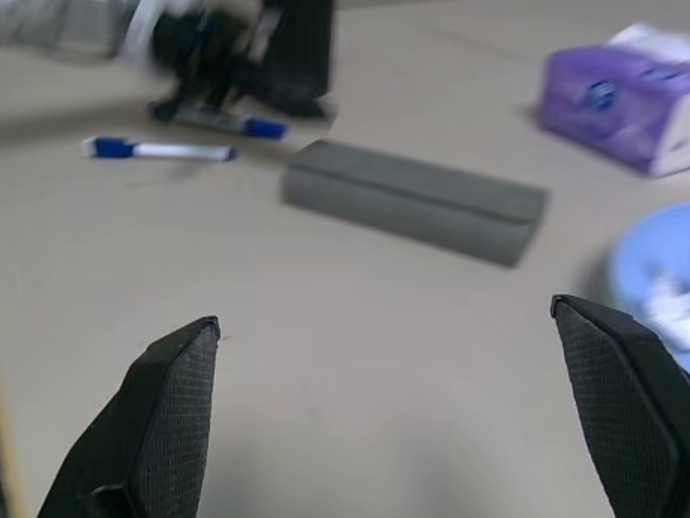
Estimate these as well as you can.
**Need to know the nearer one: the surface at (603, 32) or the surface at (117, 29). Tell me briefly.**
The surface at (117, 29) sits closer.

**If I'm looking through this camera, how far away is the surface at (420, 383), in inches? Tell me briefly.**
Roughly 9.8 inches from the viewpoint.

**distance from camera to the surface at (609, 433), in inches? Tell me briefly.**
It's roughly 3.8 inches from the lens.

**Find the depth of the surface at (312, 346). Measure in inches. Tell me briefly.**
10.4 inches.

